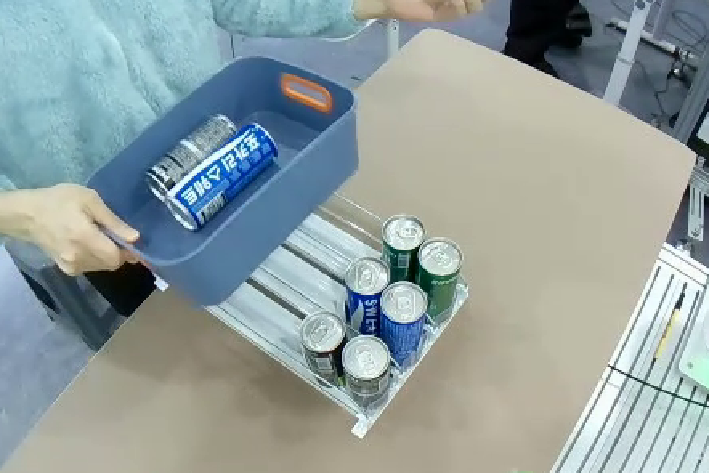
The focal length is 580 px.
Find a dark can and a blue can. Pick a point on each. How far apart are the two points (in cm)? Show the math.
Dark can: pixel (438, 260), depth ~ 65.2 cm
Blue can: pixel (246, 156), depth ~ 62.7 cm
Gap across the image ~ 24.7 cm
Depth gap = 65.2 - 62.7 = 2.5 cm
Total distance = sqrt(gap across the image**2 + depth gap**2) = sqrt(24.7**2 + 2.5**2) = 24.8 cm
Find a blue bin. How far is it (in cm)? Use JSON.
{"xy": [307, 111], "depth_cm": 69.0}
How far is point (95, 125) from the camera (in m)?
0.677
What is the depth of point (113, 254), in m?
0.550
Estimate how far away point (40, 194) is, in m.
0.538
